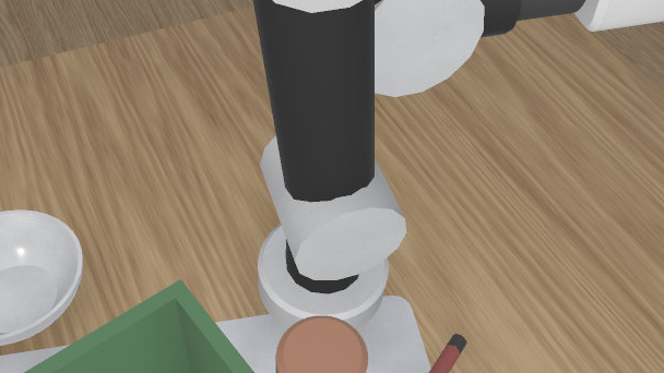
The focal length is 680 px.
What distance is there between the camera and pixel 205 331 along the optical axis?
16.01 inches

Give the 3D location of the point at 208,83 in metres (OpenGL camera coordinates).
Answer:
(-0.131, 0.109, -0.722)

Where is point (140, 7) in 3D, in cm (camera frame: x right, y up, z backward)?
(-64.4, 60.5, -230.1)

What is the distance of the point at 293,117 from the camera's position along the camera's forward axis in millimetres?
380

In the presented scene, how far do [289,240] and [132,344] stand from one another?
117 mm

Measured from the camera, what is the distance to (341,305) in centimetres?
52.0

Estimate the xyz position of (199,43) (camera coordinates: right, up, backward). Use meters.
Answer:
(-0.148, 0.161, -0.763)

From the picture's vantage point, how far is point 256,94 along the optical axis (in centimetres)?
71.6

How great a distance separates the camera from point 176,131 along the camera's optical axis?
2.212 feet

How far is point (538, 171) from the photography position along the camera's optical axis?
67.4cm

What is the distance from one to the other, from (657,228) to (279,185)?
38.9 cm

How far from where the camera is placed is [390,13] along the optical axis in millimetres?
353

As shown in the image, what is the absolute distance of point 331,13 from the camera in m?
0.319

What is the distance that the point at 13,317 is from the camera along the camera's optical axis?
0.530 m
